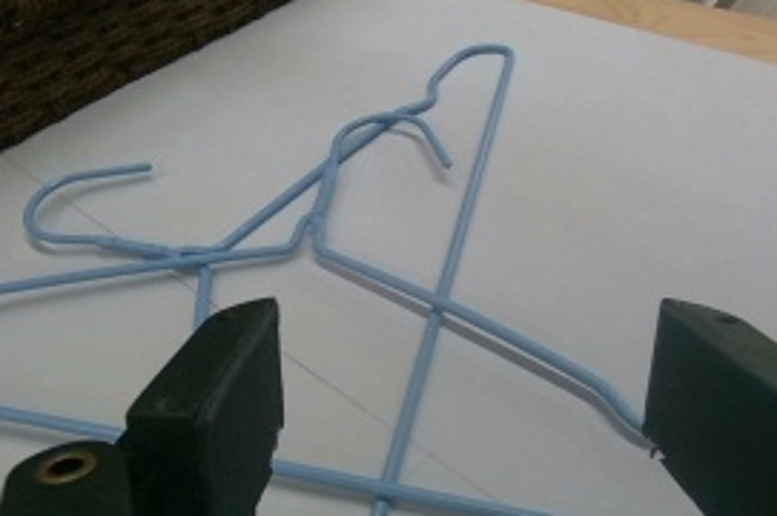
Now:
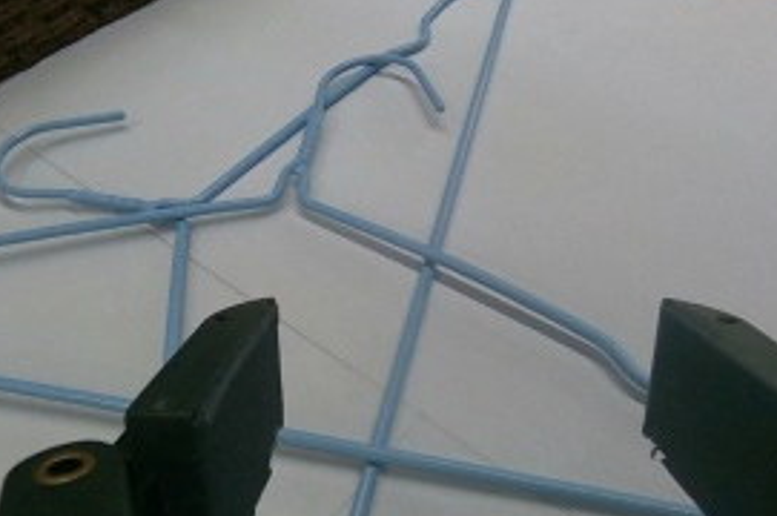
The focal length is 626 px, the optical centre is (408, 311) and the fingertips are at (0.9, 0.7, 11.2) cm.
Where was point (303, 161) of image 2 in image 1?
[318, 212]
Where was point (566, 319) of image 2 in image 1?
[565, 365]
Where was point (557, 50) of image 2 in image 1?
[557, 110]
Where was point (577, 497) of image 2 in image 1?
out of view
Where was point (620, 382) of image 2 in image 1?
[616, 425]
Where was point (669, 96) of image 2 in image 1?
[661, 154]
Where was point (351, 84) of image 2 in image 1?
[363, 140]
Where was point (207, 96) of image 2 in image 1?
[229, 149]
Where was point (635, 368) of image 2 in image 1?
[629, 411]
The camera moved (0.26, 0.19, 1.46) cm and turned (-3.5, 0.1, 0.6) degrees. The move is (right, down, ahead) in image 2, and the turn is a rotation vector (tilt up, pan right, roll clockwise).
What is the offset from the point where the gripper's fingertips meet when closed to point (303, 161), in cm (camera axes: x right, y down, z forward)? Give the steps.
Same point in image 1: (318, 212)
Lens distortion: small
Corrected for the turn = (318, 212) rotated by (3.5, -0.1, -0.6) degrees = (315, 173)
Disparity in x = 315 - 303 = 12 px
Pixels from centre = 315 - 408 = -93 px
Depth = (focal length * move right - pixels from centre * move ahead) / disparity = (626 * 0.26 - (-93) * 1.46) / 12 = (162.76 - (-135.78)) / 12 = 298.54 / 12 = 24.9 cm
Right of the camera = (x - centre x) * depth / focal length = (303 - 408) * 24.9 / 626 = -4.2 cm
Down from the camera = (y - centre y) * depth / focal length = (161 - 311) * 24.9 / 626 = -6.0 cm
Offset = (right, down, depth) - fingertips = (-4.2, -6.0, 24.9) - (0.9, 0.7, 11.2) = (-5.1, -6.7, 13.7) cm
Between the fingers? no
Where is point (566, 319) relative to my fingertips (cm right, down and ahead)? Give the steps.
Same point in image 1: (565, 365)
Lens distortion: small
Corrected for the turn = (565, 365) rotated by (3.5, -0.1, -0.6) degrees = (564, 325)
Disparity in y = 325 - 319 = 6 px, too small to triangulate
Depth ~ 20.1 cm
Right of the camera = (x - centre x) * depth / focal length = (566 - 408) * 20.1 / 626 = 5.1 cm
Down from the camera = (y - centre y) * depth / focal length = (319 - 311) * 20.1 / 626 = 0.3 cm
Offset = (right, down, depth) - fingertips = (5.1, 0.3, 20.1) - (0.9, 0.7, 11.2) = (4.2, -0.4, 8.9) cm
Between the fingers? no
